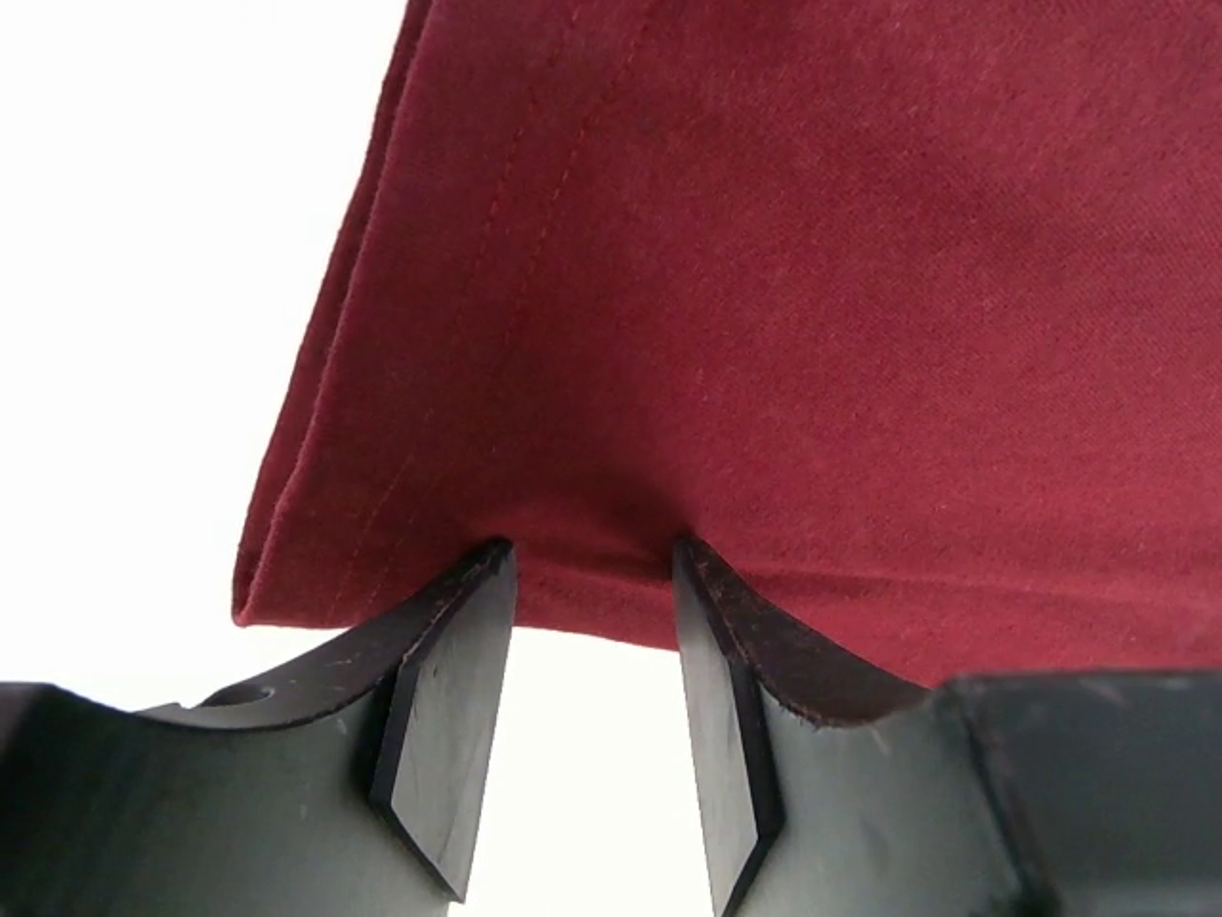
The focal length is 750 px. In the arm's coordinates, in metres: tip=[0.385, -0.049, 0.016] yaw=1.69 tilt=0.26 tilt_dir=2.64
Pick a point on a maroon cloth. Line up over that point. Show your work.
Maroon cloth: at (837, 287)
Spot straight below the gripper: (584, 536)
Gap right in the image ≈ 0.045 m
Gap up in the image ≈ 0.051 m
Image right, in the arm's axes = (cos(yaw), sin(yaw)) = (cos(1.69), sin(1.69)) = (-0.119, 0.993)
Image up, in the arm's axes = (-sin(yaw), cos(yaw)) = (-0.993, -0.119)
Move = gap right * image right + gap up * image up = 0.045 * (-0.119, 0.993) + 0.051 * (-0.993, -0.119) = (-0.056, 0.039) m
New position = tip + move = (0.385, -0.049) + (-0.056, 0.039) = (0.329, -0.010) m
Length of the move = sqrt((-0.056)^2 + 0.039^2) = 0.068 m
Lined up already (within 0.02 m)? 0.068 >= 0.02, so no
